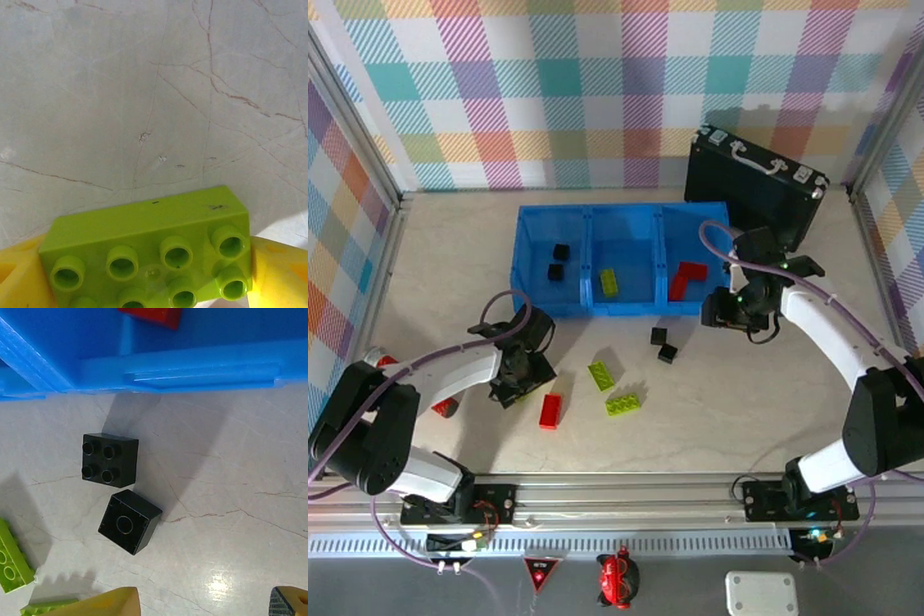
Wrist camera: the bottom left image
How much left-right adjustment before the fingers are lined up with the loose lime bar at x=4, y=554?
It's 17.4 centimeters left.

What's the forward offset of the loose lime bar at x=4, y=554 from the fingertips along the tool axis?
Approx. 14.5 centimeters.

